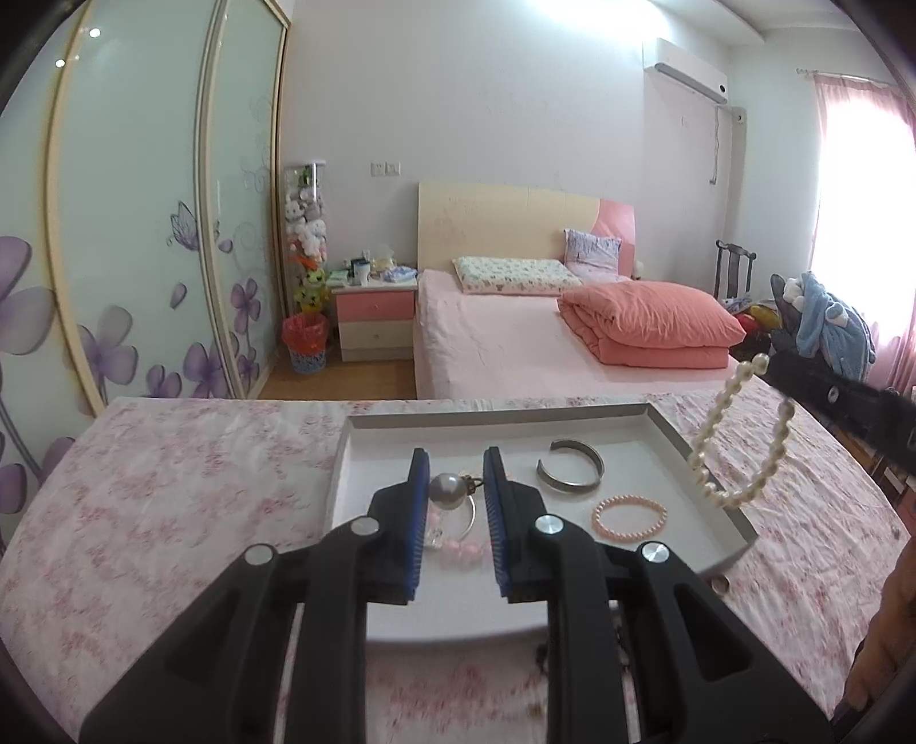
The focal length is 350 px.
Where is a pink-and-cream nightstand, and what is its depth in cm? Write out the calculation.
Pixel: (373, 313)
Edge pixels: (374, 279), (378, 359)
Size in the image = √((378 - 374)² + (359 - 279)²) = 80 px
True size ≈ 45.7 cm
Depth = focal length × true size / size in the image = 350 × 45.7 / 80 = 199.9 cm
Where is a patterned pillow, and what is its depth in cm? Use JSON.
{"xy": [548, 277], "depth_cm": 178.7}
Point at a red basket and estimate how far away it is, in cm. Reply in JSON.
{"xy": [307, 329], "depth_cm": 176.9}
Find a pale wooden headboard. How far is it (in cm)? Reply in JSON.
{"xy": [462, 218], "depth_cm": 196.1}
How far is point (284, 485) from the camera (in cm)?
27.1
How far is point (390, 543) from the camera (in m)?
0.076
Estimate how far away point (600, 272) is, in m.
2.002
